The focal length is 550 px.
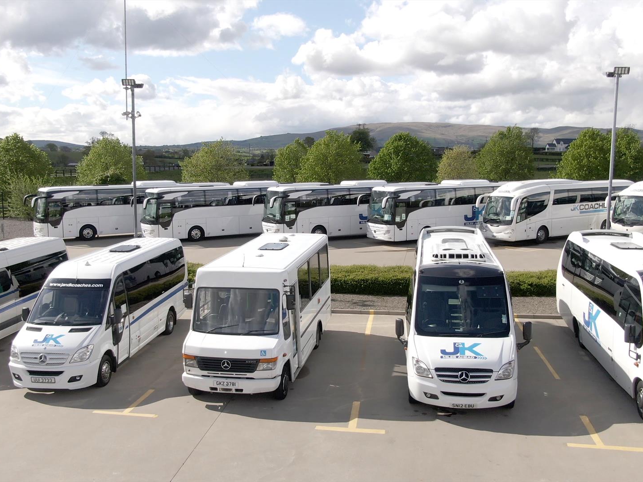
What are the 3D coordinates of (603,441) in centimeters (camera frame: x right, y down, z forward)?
(427, 303, 821)

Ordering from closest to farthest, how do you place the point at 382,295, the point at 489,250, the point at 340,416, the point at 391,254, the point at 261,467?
1. the point at 261,467
2. the point at 340,416
3. the point at 489,250
4. the point at 382,295
5. the point at 391,254

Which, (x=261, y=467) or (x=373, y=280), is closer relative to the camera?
(x=261, y=467)

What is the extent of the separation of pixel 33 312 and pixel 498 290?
884 centimetres

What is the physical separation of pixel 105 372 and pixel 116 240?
23.5 m

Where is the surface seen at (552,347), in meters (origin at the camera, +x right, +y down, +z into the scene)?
(5.36, 2.48, 12.64)

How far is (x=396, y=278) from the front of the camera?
1737 centimetres

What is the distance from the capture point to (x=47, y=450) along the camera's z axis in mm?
8225

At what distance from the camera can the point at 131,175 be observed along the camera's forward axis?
61359 mm

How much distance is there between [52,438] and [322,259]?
22.2 feet

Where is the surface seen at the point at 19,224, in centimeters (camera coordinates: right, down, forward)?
(-2165, -120, 3968)

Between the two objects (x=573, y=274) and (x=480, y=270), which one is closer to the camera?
(x=480, y=270)

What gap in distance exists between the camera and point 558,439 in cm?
829

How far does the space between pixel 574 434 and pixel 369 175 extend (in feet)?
159

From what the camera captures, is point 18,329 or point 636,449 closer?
point 636,449

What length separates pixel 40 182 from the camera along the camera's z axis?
148ft

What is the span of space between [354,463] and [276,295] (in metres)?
3.22

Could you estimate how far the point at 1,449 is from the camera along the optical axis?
27.2 ft

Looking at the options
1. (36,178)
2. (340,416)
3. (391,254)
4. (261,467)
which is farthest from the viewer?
(36,178)

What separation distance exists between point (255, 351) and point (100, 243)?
25310mm

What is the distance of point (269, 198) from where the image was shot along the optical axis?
29.5m

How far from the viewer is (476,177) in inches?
2280

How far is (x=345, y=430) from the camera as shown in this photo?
28.5 ft
